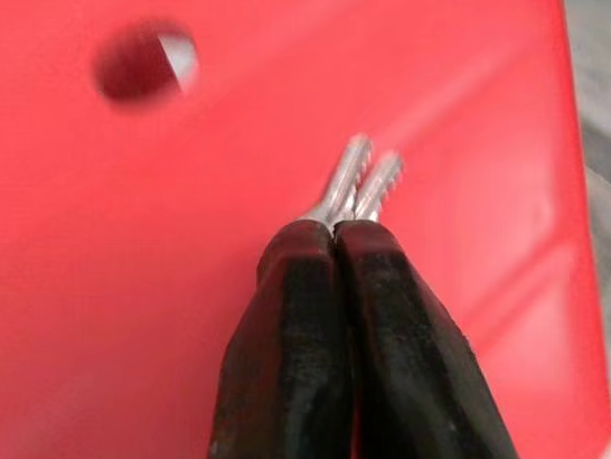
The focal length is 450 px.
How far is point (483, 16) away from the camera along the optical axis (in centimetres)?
12.1

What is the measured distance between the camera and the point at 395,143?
0.126 m

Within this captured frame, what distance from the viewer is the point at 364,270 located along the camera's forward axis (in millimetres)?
69

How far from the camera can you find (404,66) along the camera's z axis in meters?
0.127

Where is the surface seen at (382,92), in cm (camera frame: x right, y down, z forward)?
(2.2, -3.9, 12.6)

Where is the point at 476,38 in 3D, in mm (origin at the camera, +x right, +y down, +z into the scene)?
(48, -54, 124)

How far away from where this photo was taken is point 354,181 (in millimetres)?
118

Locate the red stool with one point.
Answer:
[107, 284]

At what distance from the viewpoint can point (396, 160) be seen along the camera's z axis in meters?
0.125

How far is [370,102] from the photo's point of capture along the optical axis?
0.125 metres

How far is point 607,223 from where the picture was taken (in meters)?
0.577
